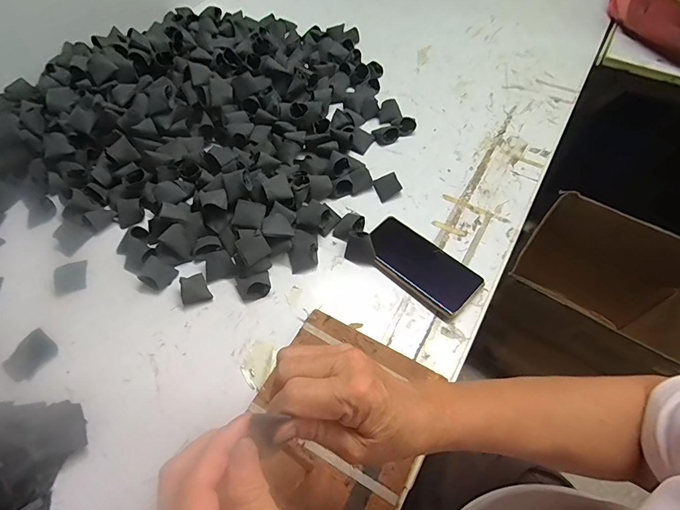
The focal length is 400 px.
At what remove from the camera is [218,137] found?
26.33 inches

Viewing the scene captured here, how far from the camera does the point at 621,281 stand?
3.672 feet

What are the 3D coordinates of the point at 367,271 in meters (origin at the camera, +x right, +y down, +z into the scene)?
(0.037, 0.023, 0.539)

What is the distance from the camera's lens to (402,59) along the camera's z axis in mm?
820

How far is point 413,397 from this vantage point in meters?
0.266

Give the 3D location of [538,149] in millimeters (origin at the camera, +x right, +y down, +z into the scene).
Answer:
(325, -172, 655)

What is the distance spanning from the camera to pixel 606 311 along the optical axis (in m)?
1.229

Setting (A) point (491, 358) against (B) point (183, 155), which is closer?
(B) point (183, 155)

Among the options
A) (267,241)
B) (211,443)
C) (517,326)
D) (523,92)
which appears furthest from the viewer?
(517,326)

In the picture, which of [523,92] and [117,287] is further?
[523,92]

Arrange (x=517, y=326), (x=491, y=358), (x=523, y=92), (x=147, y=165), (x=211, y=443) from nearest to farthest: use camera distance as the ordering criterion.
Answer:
(x=211, y=443)
(x=147, y=165)
(x=523, y=92)
(x=517, y=326)
(x=491, y=358)

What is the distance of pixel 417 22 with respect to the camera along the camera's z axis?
89.7 centimetres

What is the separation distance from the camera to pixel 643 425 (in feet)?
0.938

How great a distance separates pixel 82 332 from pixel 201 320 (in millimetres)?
149

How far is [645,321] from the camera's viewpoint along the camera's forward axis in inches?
45.92

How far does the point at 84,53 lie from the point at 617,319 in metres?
1.485

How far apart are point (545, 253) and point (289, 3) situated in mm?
991

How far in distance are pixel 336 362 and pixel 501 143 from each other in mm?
564

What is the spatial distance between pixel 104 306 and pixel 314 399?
0.416 m

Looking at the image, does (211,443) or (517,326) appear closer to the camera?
(211,443)

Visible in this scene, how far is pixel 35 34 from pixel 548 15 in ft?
3.341

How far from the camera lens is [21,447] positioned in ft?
1.263

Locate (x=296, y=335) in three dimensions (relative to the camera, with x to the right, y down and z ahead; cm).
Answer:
(-5.2, 9.7, 48.0)
